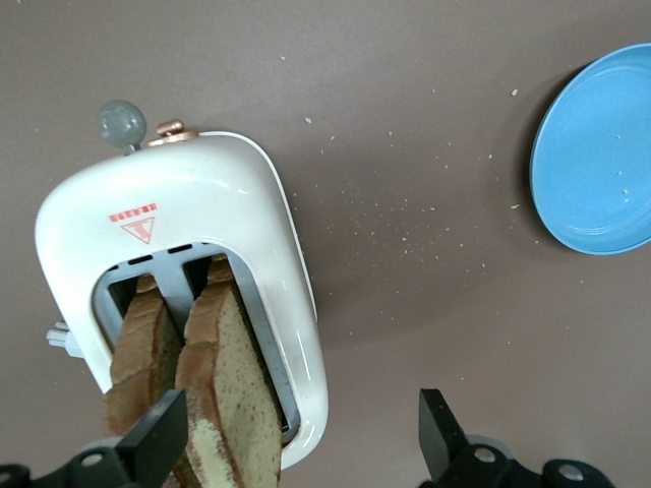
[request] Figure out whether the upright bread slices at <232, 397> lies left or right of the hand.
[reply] Left
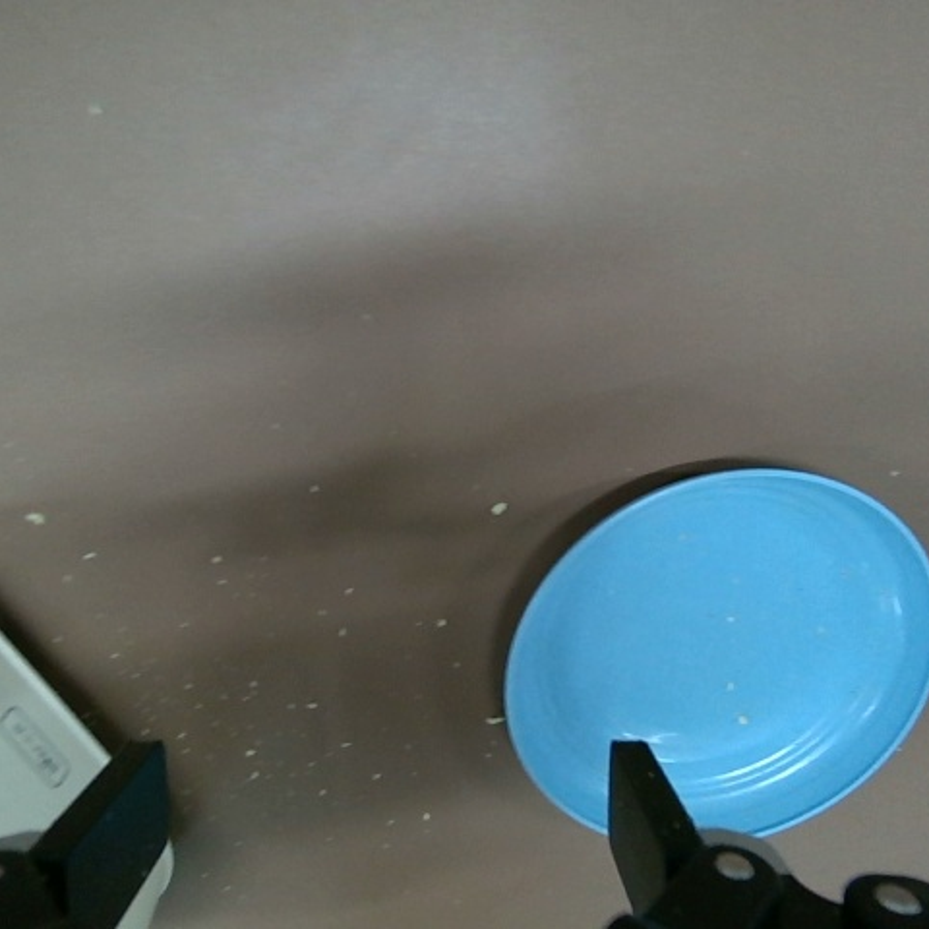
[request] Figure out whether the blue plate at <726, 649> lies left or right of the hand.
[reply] Right
